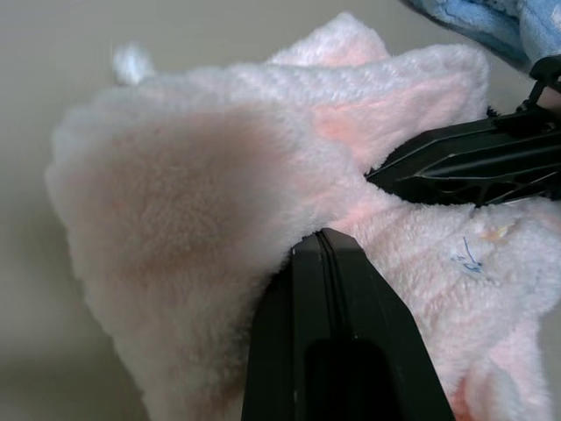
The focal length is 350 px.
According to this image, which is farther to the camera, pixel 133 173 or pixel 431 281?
pixel 431 281

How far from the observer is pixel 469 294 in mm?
93

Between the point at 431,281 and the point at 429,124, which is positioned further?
the point at 429,124

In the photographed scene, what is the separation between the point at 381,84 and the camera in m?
0.107

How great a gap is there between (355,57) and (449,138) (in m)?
0.046

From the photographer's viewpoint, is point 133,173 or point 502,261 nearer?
point 133,173

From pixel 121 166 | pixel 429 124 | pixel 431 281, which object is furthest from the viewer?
pixel 429 124

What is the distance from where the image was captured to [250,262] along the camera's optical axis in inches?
2.86

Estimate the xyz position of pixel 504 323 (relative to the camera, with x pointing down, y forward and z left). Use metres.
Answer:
(0.031, 0.095, -0.062)

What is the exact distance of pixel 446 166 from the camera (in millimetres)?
118

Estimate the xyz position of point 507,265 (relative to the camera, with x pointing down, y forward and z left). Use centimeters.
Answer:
(1.7, 10.8, -7.2)

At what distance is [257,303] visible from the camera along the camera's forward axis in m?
0.072

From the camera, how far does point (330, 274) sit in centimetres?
6.9

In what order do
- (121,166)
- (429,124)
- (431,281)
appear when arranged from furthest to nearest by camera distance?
(429,124), (431,281), (121,166)

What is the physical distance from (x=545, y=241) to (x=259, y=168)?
10.6 centimetres

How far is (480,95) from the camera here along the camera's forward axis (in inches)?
5.59

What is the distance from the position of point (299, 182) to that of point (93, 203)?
44mm

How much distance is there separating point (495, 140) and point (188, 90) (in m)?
0.111

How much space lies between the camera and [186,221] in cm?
7.0

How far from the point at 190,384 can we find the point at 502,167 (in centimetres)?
11.9

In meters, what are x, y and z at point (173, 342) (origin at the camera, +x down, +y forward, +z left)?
(0.027, 0.071, 0.022)

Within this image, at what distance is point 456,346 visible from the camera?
0.086 m

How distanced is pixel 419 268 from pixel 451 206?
4.1 cm
